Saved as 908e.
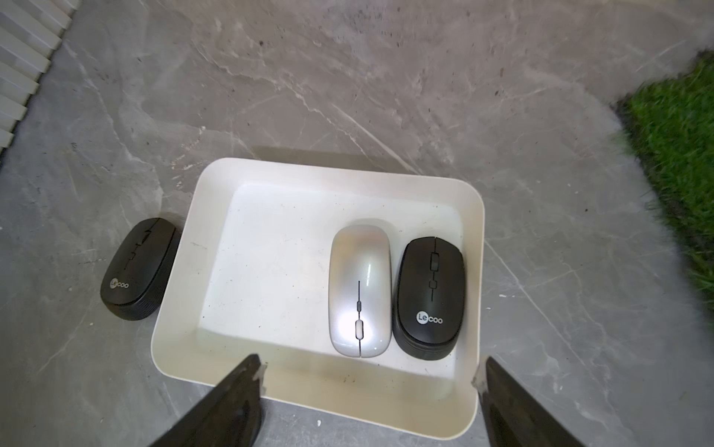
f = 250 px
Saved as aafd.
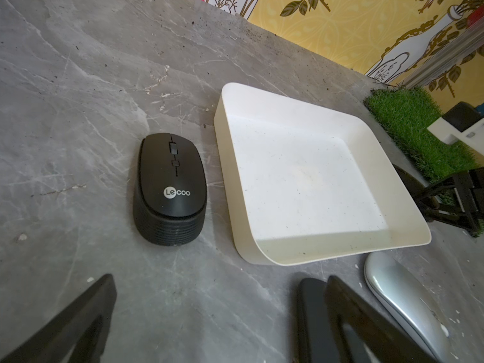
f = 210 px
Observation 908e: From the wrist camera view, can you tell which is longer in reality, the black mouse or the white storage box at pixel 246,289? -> white storage box
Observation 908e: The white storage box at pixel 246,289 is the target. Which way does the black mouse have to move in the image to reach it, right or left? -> left
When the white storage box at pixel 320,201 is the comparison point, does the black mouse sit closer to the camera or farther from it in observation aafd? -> closer
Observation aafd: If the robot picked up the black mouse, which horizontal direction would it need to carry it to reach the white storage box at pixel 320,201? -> right
